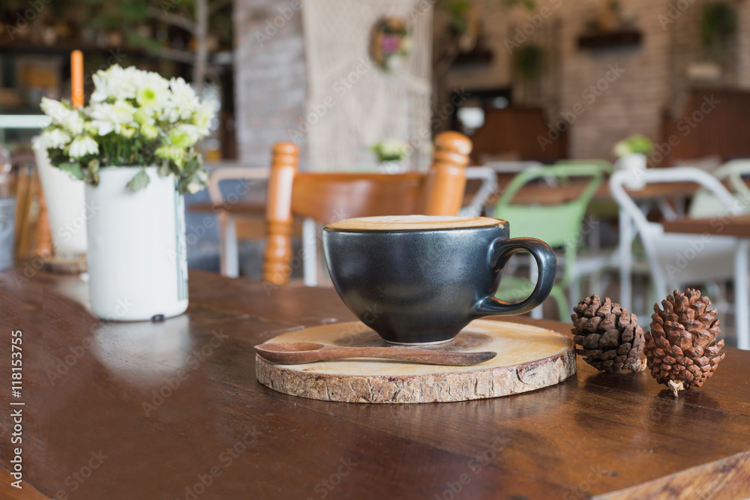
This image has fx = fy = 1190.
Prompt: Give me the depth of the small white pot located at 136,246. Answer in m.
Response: Close to 0.952 metres.

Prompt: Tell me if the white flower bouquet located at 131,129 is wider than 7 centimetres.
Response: yes

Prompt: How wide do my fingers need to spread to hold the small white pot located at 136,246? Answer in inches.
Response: I'd estimate 3.0 inches.

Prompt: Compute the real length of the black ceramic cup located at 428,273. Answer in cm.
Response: Roughly 13.3 centimetres at its longest.

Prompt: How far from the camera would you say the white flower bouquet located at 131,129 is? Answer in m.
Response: Depth: 0.938 metres.

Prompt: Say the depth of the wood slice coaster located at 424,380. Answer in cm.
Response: 65.0 centimetres, roughly.

